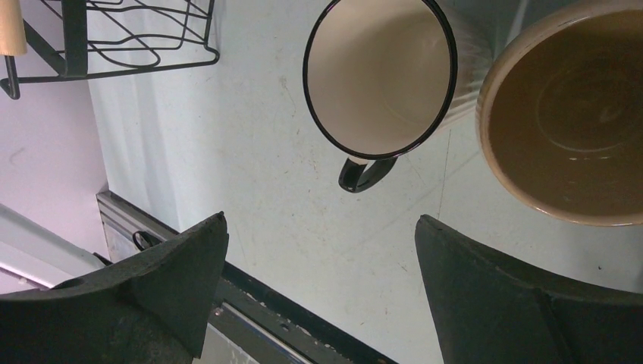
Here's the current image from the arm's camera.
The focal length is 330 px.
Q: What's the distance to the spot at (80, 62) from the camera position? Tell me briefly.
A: 24.9 centimetres, roughly.
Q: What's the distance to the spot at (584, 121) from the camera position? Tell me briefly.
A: Somewhere near 19.1 centimetres.
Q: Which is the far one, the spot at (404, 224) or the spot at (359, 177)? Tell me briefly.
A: the spot at (404, 224)
